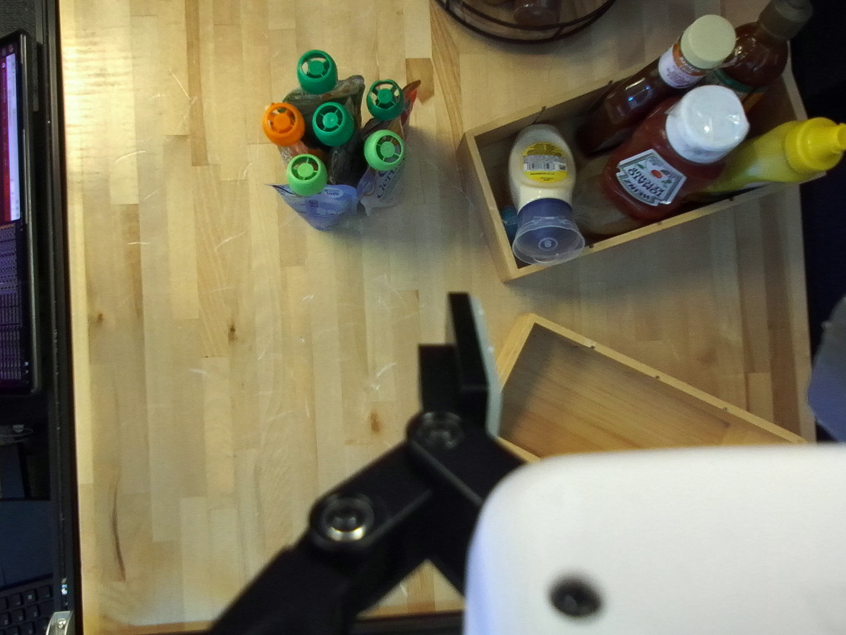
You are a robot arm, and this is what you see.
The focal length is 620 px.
Where would the ketchup bottle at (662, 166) be in the camera's coordinate system (x right, y down, z forward)? Give x, y, z in cm. (20.9, -11.4, 50.0)
